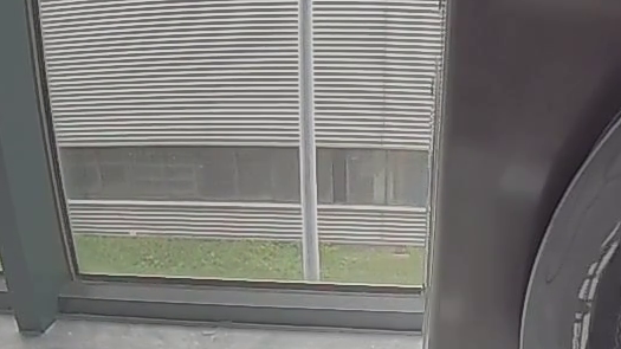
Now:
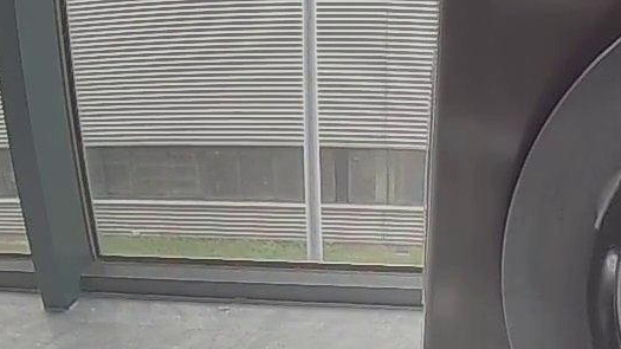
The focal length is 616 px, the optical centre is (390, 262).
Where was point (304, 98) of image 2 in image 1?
[300, 98]
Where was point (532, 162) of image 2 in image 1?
[564, 211]
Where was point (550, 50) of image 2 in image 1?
[586, 67]
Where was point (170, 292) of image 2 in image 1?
[153, 315]
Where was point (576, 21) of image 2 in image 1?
[619, 32]
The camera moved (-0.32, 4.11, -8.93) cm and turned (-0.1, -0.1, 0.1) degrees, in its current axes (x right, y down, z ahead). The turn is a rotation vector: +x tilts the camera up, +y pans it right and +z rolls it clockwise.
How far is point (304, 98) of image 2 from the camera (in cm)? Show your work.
Same point in image 1: (300, 98)
Lens distortion: small
With the camera's turn undone = (300, 98) rotated by (0.1, 0.1, -0.1) degrees = (301, 97)
Disparity in x = 301 - 304 = -3 px, too small to triangulate
Estimated depth ≈ 118.8 cm
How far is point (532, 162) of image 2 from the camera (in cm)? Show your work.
Same point in image 1: (564, 211)
Lens distortion: small
With the camera's turn undone = (564, 211) rotated by (0.1, 0.1, -0.1) degrees = (565, 210)
Disparity in y = 210 - 162 = 48 px
Pixels from centre = 210 - 262 = -52 px
Depth = (focal length · move down - pixels from centre · move ahead) / disparity = (616 · 4.11 - (-52) · (-8.93)) / 48 = (2531.76 - 464.36) / 48 = 2067.4 / 48 = 43.1 cm
